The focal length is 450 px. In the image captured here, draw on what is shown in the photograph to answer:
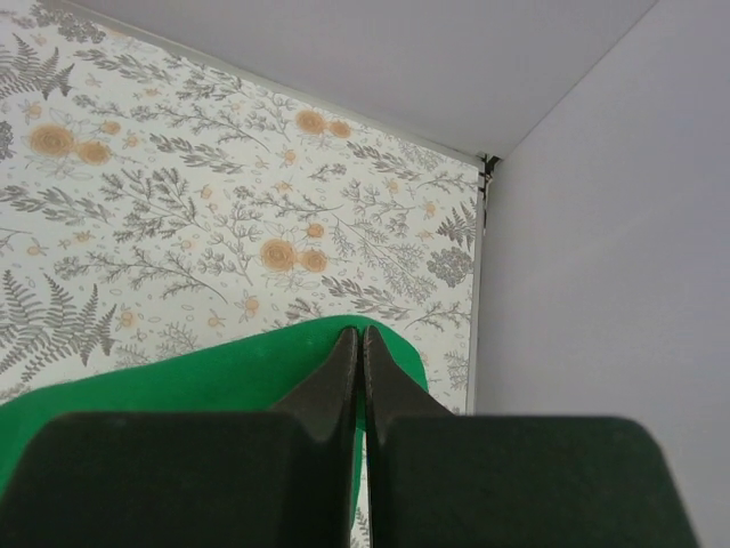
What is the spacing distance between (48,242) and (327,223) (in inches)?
11.14

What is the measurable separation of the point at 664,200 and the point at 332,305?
1.082ft

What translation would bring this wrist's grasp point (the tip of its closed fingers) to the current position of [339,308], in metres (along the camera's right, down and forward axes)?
(-0.028, 0.014, 0.348)

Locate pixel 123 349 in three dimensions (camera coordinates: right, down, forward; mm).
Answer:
(-222, 65, 409)

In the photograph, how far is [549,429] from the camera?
0.03 meters

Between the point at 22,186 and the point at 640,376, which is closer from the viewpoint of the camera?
the point at 640,376

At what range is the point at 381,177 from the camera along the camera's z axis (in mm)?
590

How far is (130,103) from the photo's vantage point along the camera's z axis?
51.0 centimetres

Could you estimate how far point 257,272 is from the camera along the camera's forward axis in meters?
0.48

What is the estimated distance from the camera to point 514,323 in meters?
0.53

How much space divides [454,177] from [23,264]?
513mm

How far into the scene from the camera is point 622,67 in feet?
1.59

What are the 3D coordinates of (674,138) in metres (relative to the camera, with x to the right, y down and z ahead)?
(0.273, -0.124, 0.391)

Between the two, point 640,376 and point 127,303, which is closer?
point 640,376

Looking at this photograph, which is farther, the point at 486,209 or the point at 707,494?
the point at 486,209

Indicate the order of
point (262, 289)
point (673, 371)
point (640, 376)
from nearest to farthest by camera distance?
1. point (673, 371)
2. point (640, 376)
3. point (262, 289)

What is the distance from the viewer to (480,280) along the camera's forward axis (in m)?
0.59

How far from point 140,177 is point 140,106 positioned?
0.319 ft

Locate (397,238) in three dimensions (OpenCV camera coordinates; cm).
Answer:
(4.0, -5.1, 56.0)

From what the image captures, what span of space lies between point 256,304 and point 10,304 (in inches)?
8.42

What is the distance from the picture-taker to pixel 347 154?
0.59 metres

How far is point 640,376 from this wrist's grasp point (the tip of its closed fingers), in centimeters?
30.7

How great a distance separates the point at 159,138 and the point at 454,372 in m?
0.43

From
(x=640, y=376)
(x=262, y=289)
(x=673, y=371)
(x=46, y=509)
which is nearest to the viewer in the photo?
(x=46, y=509)

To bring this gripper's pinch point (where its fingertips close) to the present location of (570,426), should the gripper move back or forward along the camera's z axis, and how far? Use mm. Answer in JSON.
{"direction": "back", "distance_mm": 116}

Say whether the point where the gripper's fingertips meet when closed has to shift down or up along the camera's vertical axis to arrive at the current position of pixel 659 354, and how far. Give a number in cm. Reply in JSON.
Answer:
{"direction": "down", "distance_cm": 3.9}

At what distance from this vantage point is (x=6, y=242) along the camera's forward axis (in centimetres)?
41.1
